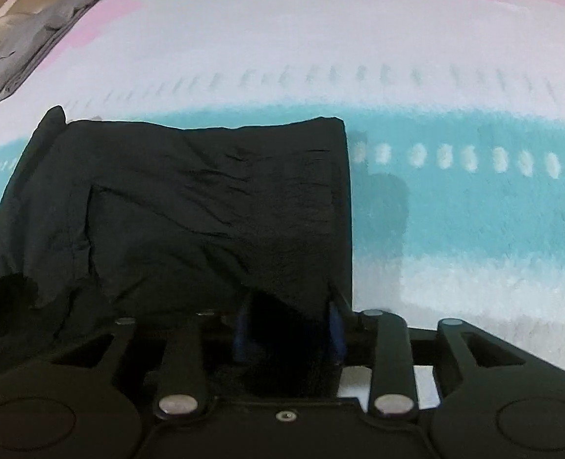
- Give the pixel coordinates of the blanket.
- <480, 196>
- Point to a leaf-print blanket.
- I can't find the leaf-print blanket in this picture.
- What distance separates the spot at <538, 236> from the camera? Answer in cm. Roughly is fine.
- ~17 cm.
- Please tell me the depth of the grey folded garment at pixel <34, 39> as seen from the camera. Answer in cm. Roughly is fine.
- ~49 cm.
